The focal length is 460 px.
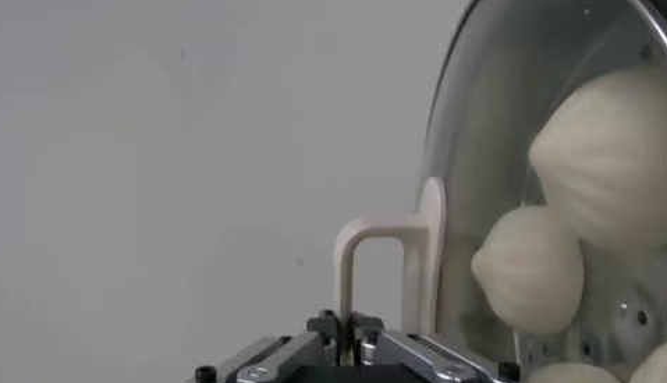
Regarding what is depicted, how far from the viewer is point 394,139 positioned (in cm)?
50.4

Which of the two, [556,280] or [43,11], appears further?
[43,11]

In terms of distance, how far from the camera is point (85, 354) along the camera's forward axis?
1.760 ft

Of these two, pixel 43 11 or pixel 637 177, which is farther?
pixel 43 11

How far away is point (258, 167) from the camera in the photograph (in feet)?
1.670

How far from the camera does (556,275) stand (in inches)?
9.65

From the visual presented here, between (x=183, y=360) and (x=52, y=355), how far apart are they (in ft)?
0.525

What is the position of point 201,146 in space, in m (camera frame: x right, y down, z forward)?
(-0.147, -0.049, 0.504)

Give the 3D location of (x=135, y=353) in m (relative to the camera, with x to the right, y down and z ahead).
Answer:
(-0.242, 0.197, 0.539)

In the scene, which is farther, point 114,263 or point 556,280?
point 114,263

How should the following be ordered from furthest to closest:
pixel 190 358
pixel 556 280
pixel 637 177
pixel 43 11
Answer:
pixel 190 358
pixel 43 11
pixel 556 280
pixel 637 177

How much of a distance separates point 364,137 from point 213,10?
8.09 inches

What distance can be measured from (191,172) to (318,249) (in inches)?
6.59

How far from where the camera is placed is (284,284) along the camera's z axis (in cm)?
53.1

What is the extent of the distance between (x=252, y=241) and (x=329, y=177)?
11.5cm

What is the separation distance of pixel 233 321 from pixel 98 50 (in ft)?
1.100

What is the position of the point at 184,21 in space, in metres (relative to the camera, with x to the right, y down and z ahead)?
(-0.157, -0.177, 0.482)

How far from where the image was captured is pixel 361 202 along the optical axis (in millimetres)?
516

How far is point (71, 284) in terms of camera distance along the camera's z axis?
1.714ft

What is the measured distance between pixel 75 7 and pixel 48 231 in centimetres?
24.8

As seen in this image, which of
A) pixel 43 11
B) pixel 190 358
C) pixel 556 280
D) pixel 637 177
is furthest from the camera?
pixel 190 358

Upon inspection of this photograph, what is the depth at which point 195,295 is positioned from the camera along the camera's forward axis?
531 mm

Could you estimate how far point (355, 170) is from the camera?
0.510m
